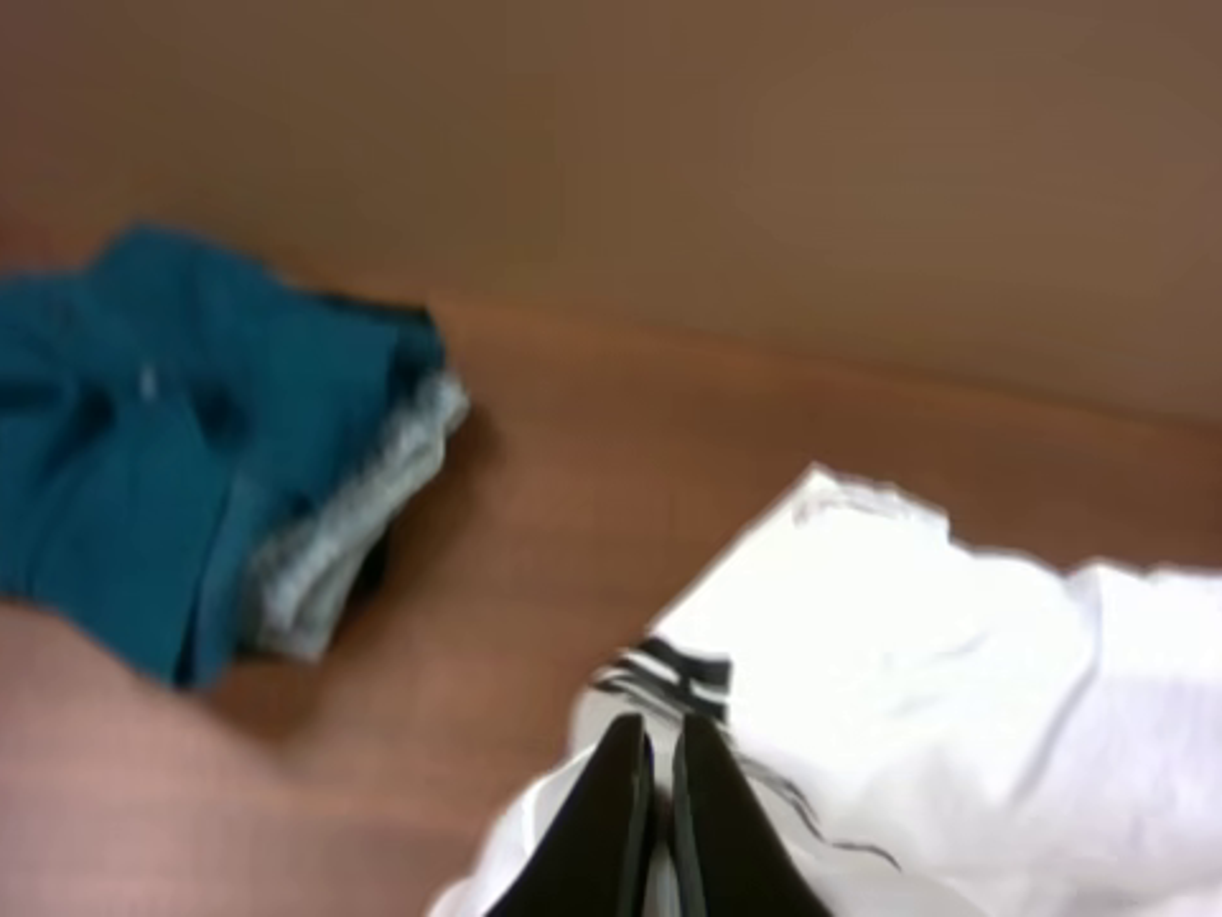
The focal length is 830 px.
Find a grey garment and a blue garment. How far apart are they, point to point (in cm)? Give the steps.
Grey garment: pixel (309, 556), depth ≈ 41.5 cm
Blue garment: pixel (141, 403), depth ≈ 40.0 cm
Difference across the image ≈ 10.8 cm
Depth difference = 41.5 − 40.0 = 1.5 cm
Total distance = √(difference across the image² + depth difference²) = √(10.8² + 1.5²) = 10.9 cm
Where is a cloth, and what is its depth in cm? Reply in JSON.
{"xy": [1039, 742], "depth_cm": 51.4}
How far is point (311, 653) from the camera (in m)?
0.441
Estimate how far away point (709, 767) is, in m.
0.078
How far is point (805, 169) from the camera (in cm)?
53.2
